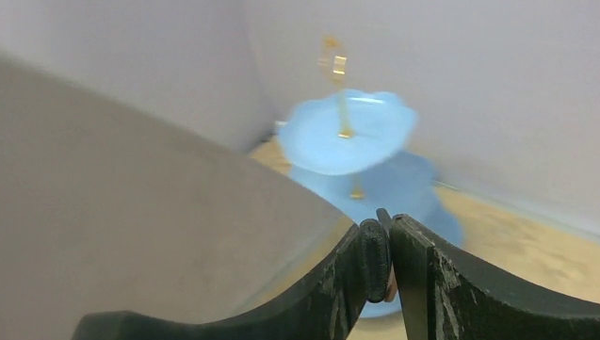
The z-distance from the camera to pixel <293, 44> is 77 cm.
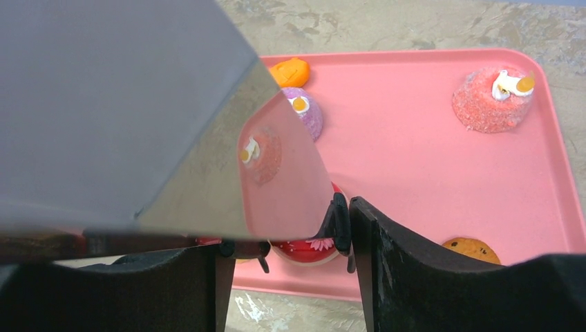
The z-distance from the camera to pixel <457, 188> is 24 cm.
